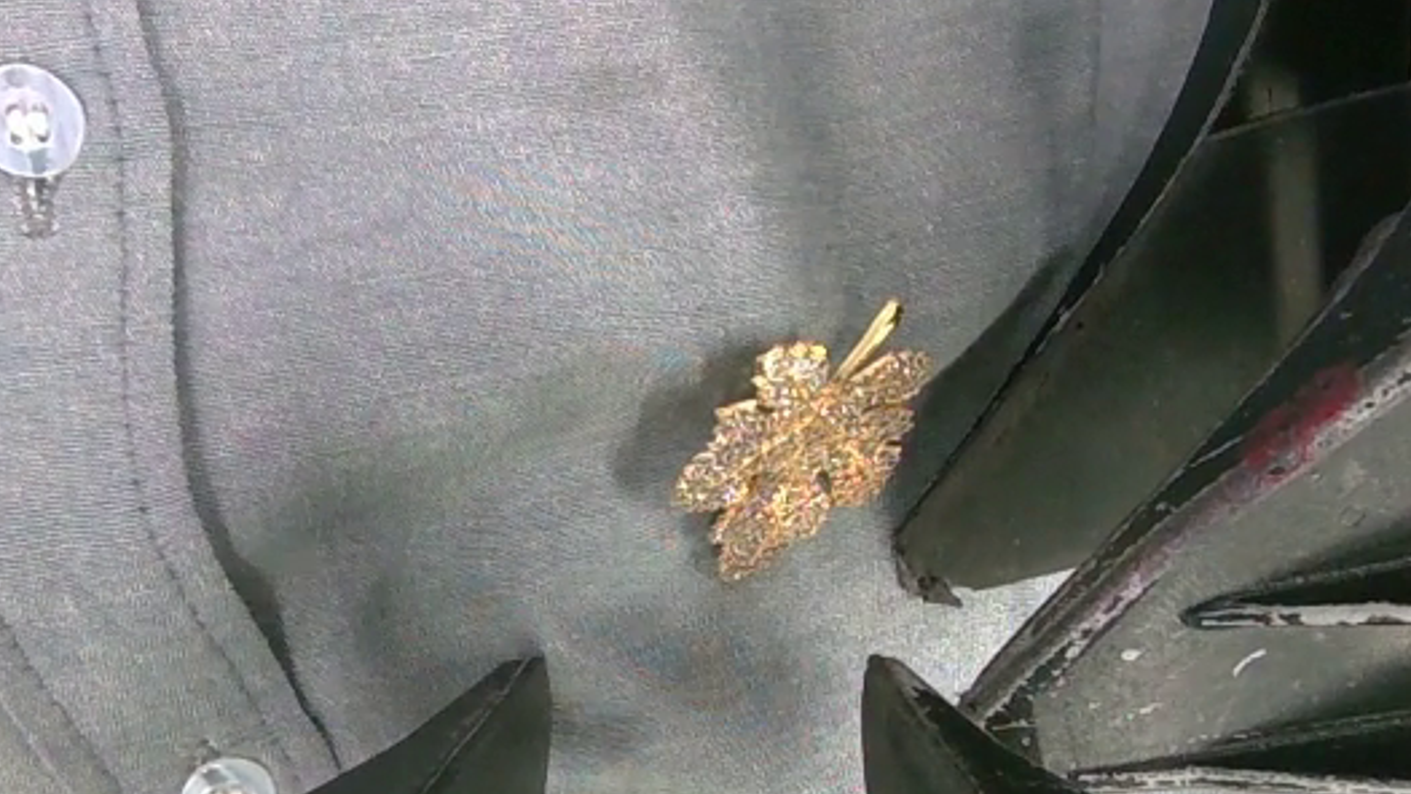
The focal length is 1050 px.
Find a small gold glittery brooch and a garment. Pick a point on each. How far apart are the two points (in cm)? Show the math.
Small gold glittery brooch: pixel (808, 443), depth ≈ 15.3 cm
Garment: pixel (446, 202), depth ≈ 13.3 cm
Gap in the image plane ≈ 5.6 cm
Depth gap = 15.3 − 13.3 = 2.0 cm
Distance = √(gap in the image plane² + depth gap²) = √(5.6² + 2.0²) = 5.9 cm
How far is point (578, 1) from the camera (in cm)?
13.3
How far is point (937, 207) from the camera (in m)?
0.158
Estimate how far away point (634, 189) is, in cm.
14.1
